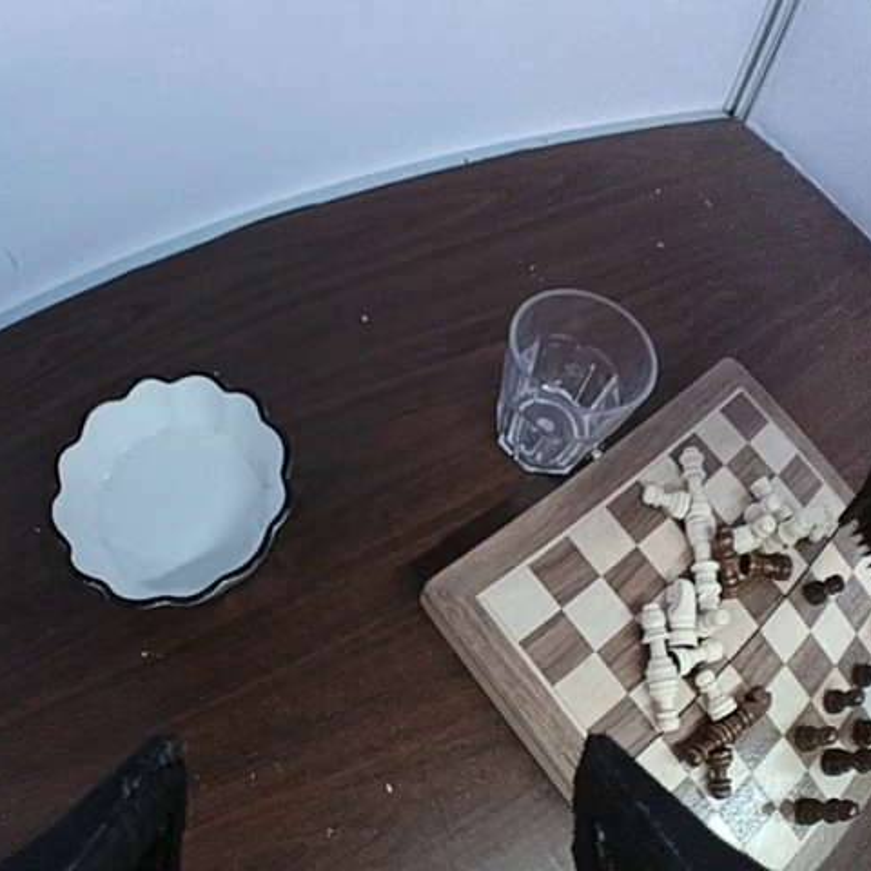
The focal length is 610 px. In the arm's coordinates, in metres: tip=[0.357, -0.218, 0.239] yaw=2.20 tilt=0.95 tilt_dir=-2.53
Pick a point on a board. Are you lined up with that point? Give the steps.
Board: at (538, 608)
Going straight down, the gripper lands at: (370, 773)
Gap right in the picture ≈ 0.088 m
Gap up in the picture ≈ 0.083 m
Picture right, in the arm's axes = (cos(yaw), sin(yaw)) = (cos(2.20), sin(2.20)) = (-0.589, 0.808)
Picture up, in the arm's axes = (-sin(yaw), cos(yaw)) = (-0.808, -0.589)
Move = gap right * picture right + gap up * picture up = 0.088 * (-0.589, 0.808) + 0.083 * (-0.808, -0.589) = (-0.119, 0.022) m
Target = tip + move = (0.357, -0.218) + (-0.119, 0.022) = (0.238, -0.196) m
Length of the move = sqrt((-0.119)^2 + 0.022^2) = 0.121 m
Lined up (within 0.02 m)? 0.121 >= 0.02, so no
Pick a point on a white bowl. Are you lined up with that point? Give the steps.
White bowl: at (171, 507)
Going straight down, the gripper lands at: (370, 773)
Gap right in the picture ≈ -0.118 m
Gap up in the picture ≈ 0.145 m
Picture right, in the arm's axes = (cos(yaw), sin(yaw)) = (cos(2.20), sin(2.20)) = (-0.589, 0.808)
Picture up, in the arm's axes = (-sin(yaw), cos(yaw)) = (-0.808, -0.589)
Move = gap right * picture right + gap up * picture up = -0.118 * (-0.589, 0.808) + 0.145 * (-0.808, -0.589) = (-0.048, -0.181) m
Target = tip + move = (0.357, -0.218) + (-0.048, -0.181) = (0.309, -0.399) m
Length of the move = sqrt((-0.048)^2 + (-0.181)^2) = 0.187 m
Lined up (within 0.02 m)? 0.187 >= 0.02, so no
